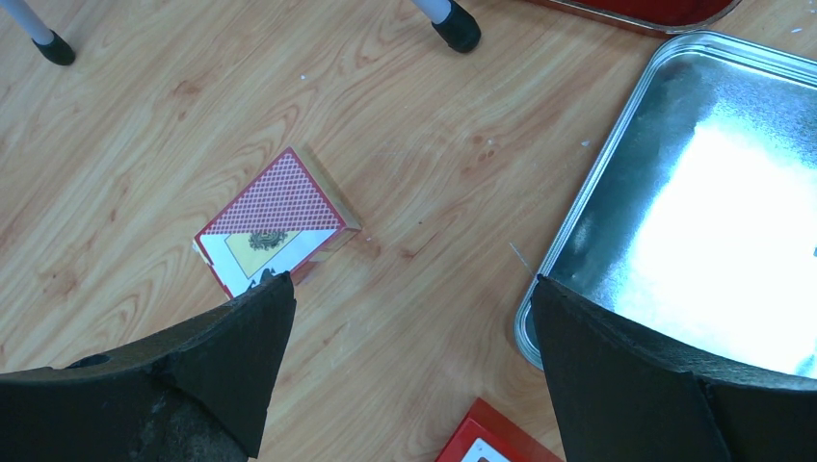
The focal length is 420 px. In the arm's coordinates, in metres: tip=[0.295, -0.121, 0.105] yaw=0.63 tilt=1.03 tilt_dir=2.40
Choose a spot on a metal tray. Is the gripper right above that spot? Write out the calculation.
Metal tray: pixel (685, 244)
Spot straight below the gripper: (464, 282)
Offset right in the picture ≈ 0.111 m
Offset up in the picture ≈ 0.019 m
Picture right, in the arm's axes = (cos(yaw), sin(yaw)) = (cos(0.63), sin(0.63)) = (0.808, 0.589)
Picture up, in the arm's axes = (-sin(yaw), cos(yaw)) = (-0.589, 0.808)
Move = offset right × picture right + offset up × picture up = 0.111 × (0.808, 0.589) + 0.019 × (-0.589, 0.808) = (0.078, 0.081) m
Target = tip + move = (0.295, -0.121) + (0.078, 0.081) = (0.373, -0.040) m
Distance to move = √(0.078² + 0.081²) = 0.112 m
Lined up (within 0.02 m)? 0.112 ≥ 0.02, so no
